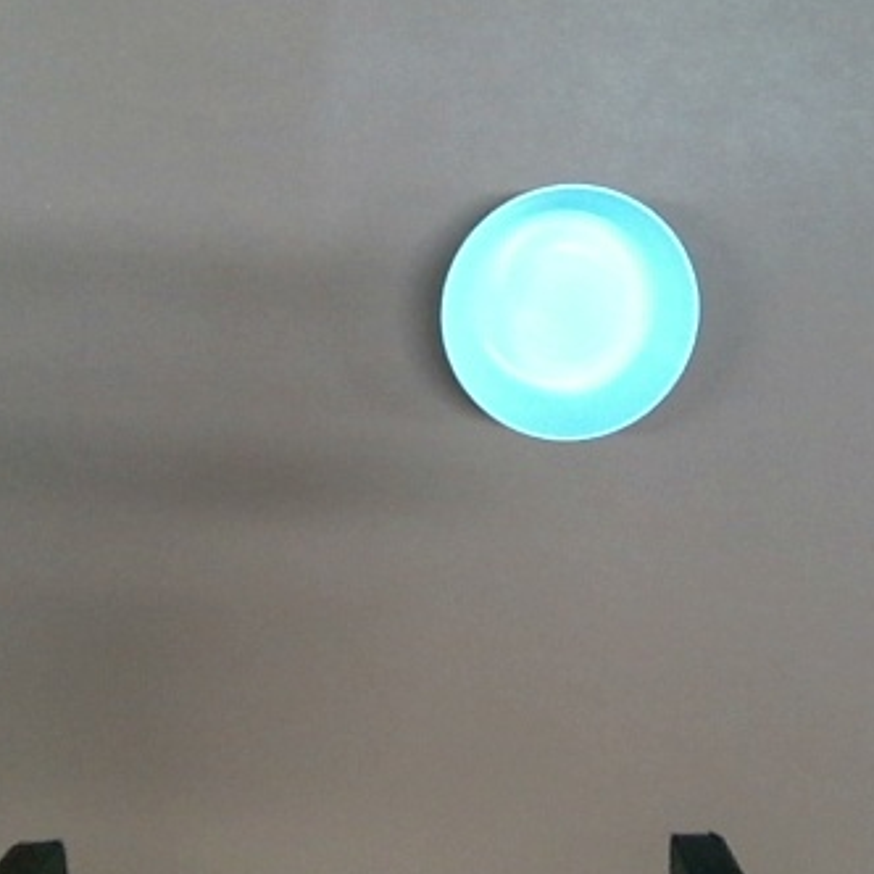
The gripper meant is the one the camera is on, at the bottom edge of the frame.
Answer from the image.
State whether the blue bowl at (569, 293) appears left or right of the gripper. right
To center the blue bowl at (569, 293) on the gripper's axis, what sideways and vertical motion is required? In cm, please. right 8.0; up 11.4
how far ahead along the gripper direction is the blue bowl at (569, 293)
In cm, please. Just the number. 36.1
